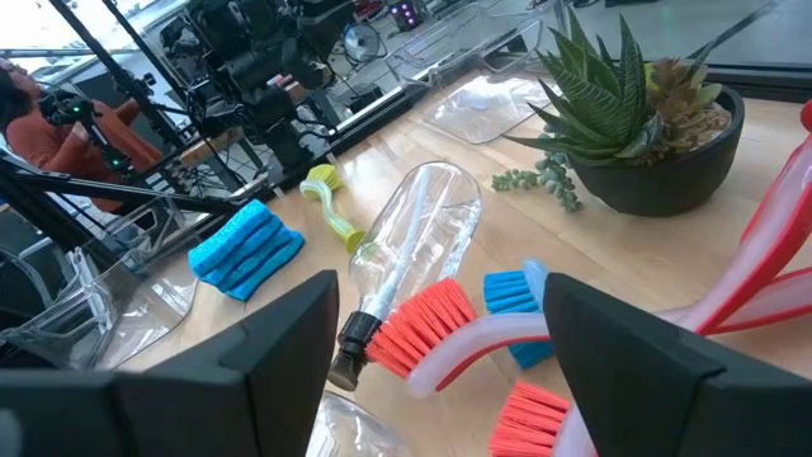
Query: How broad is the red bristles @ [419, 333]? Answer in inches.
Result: 1.3 inches wide.
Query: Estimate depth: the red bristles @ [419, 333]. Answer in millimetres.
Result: Roughly 237 millimetres from the viewpoint.
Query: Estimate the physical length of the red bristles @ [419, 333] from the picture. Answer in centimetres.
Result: Somewhere around 6.7 centimetres.
